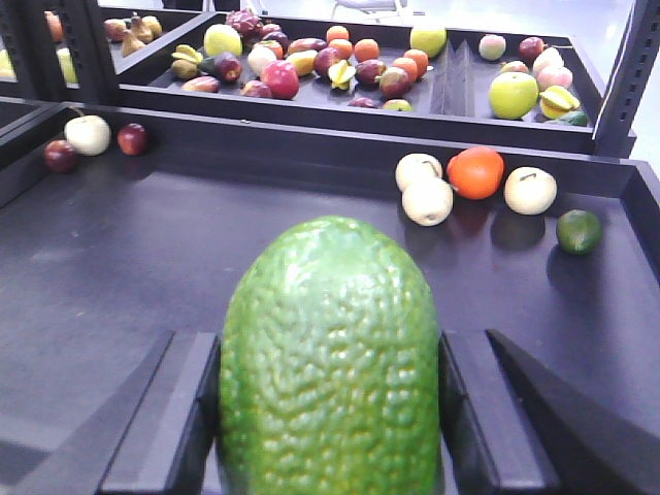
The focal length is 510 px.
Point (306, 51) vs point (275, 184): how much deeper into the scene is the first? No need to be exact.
553 millimeters
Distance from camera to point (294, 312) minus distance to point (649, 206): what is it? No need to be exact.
-731 millimeters
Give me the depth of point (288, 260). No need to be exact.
118 millimeters
